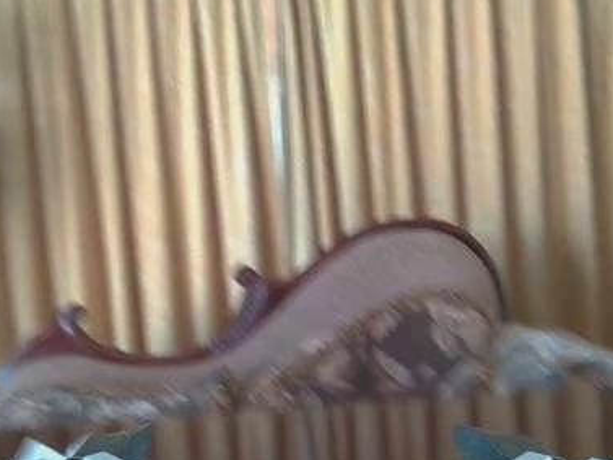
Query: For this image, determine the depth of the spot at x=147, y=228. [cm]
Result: 254 centimetres
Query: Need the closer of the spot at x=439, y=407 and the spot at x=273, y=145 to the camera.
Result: the spot at x=439, y=407
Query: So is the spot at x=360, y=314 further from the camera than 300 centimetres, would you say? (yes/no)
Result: no
